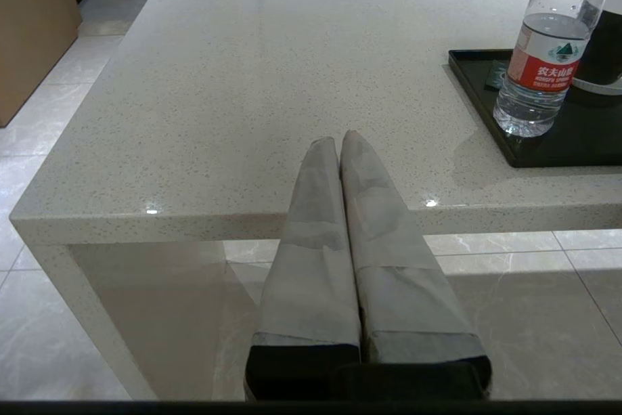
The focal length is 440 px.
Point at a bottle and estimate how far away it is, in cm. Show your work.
Location: (566, 3)
Endpoints: (525, 16), (588, 40)
Size in the image = sqrt((588 - 525)^2 + (40 - 16)^2) = 67 px
True size ≈ 6.3 cm
Distance = focal length * true size / size in the image = 440 * 6.3 / 67 = 41.4 cm
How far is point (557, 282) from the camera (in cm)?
142.1
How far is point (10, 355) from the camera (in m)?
1.296
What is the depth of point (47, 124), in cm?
216.9
